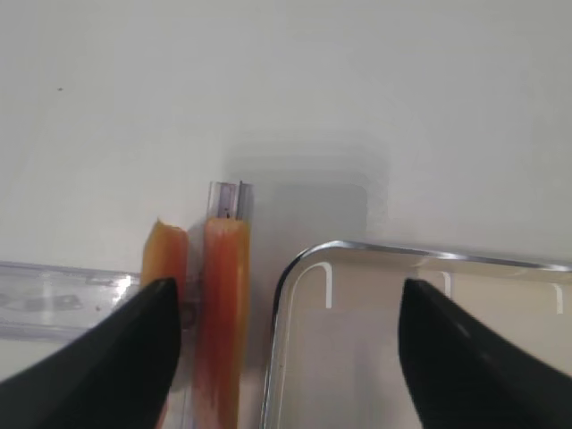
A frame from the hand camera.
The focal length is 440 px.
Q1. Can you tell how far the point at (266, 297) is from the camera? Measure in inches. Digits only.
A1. 9.1

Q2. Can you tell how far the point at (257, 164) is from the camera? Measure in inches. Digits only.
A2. 9.2

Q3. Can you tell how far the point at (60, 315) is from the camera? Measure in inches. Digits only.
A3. 8.5

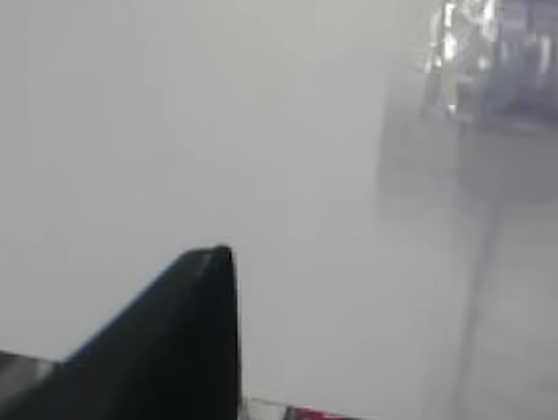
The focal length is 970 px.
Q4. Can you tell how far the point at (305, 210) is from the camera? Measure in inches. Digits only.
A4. 10.9

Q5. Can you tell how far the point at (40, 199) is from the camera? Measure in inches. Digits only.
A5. 11.5

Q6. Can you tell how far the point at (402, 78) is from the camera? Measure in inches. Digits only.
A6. 10.2

